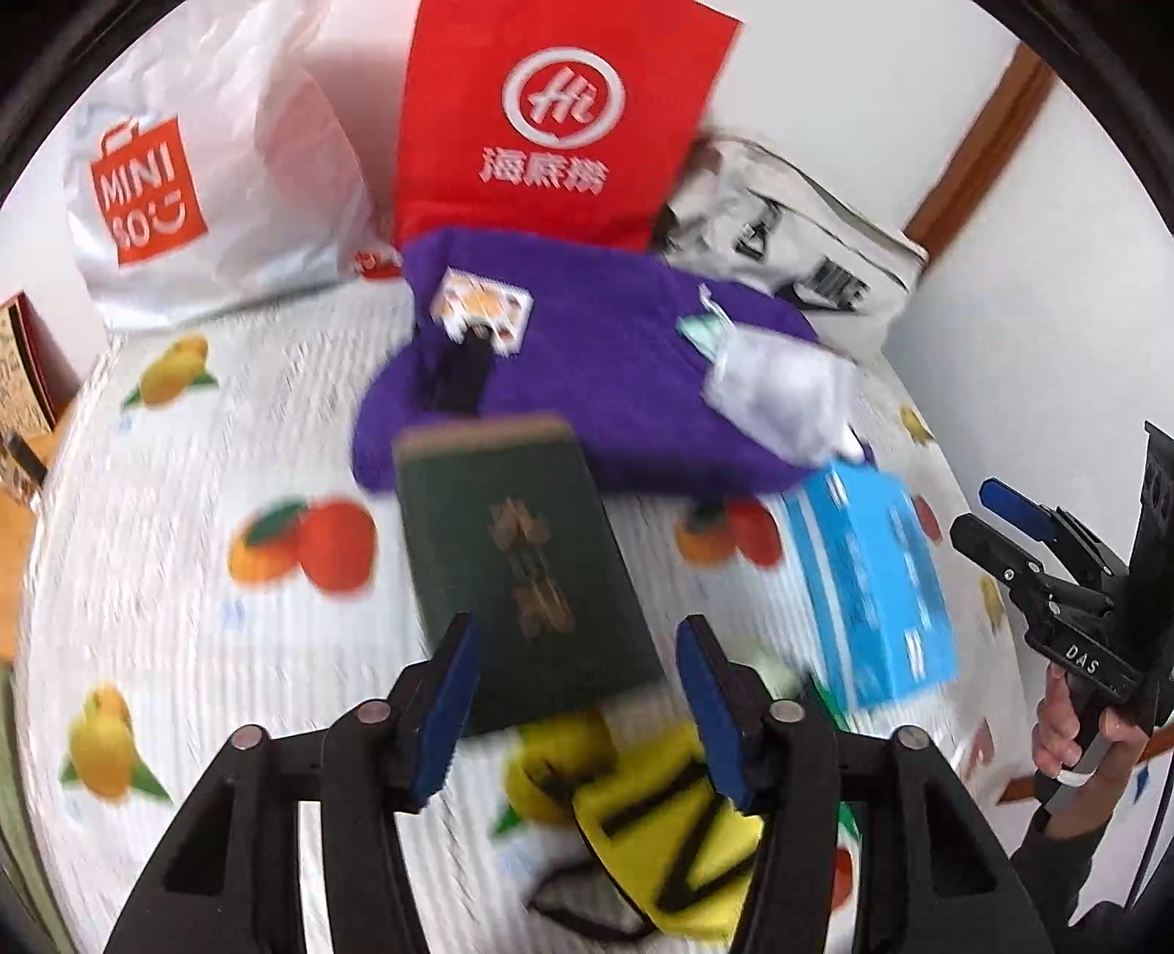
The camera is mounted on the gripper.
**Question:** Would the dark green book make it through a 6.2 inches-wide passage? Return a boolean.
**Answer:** True

